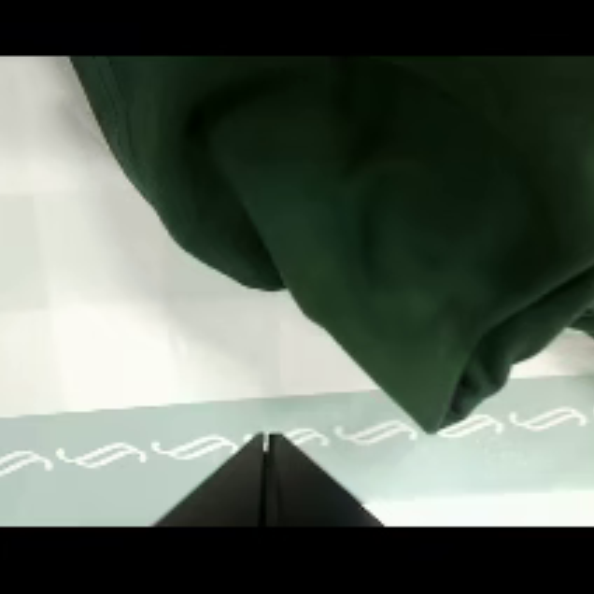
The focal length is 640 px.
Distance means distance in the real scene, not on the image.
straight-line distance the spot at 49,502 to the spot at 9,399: 1.9 inches
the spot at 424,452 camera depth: 10.9 inches
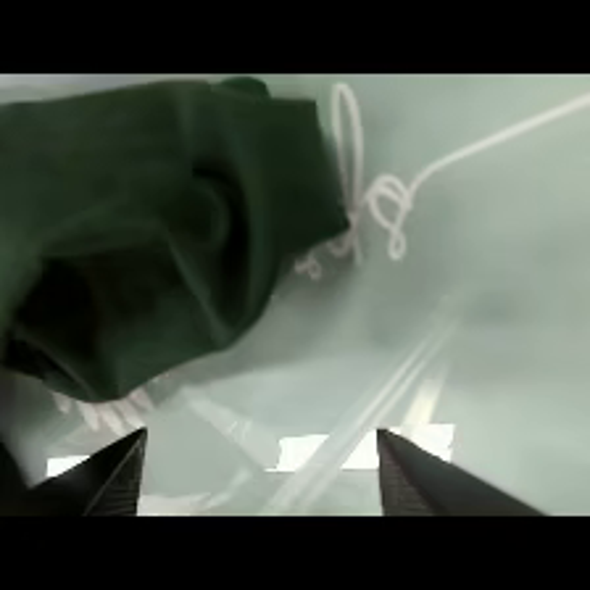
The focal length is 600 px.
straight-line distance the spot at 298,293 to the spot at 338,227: 1.2 inches
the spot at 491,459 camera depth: 7.3 inches
